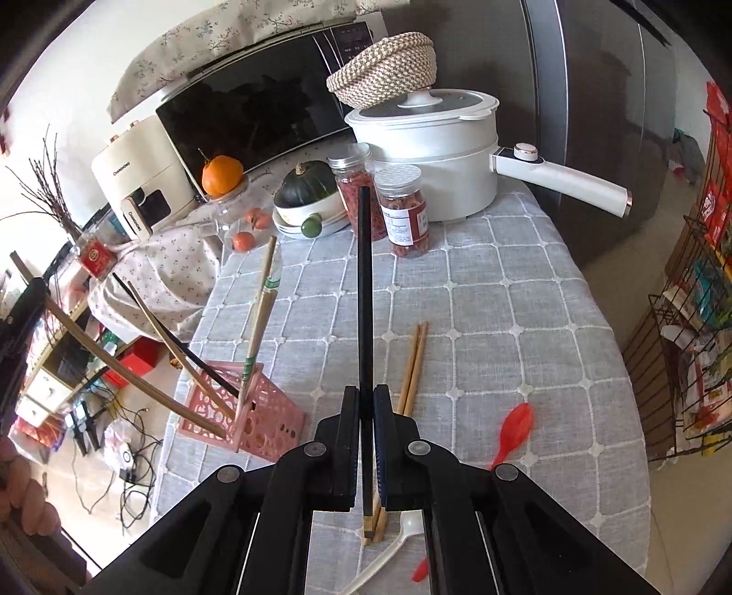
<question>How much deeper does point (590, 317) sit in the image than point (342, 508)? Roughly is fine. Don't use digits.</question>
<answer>Seven inches.</answer>
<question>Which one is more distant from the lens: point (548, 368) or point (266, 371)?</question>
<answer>Point (266, 371).</answer>
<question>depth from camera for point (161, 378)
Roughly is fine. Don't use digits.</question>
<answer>Thirty-two inches.</answer>
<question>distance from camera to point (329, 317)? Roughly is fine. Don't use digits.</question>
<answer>Fourteen inches.</answer>
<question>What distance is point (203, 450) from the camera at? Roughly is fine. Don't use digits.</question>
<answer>Eleven inches.</answer>
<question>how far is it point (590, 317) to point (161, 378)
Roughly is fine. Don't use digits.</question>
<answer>Forty-six inches.</answer>
